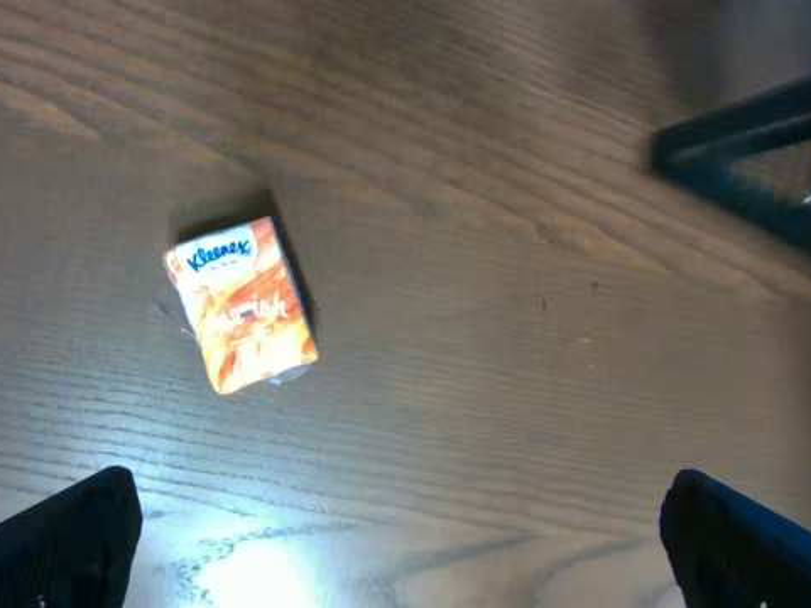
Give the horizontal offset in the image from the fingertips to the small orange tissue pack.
7.9 cm left
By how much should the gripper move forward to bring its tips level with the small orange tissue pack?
roughly 16.7 cm
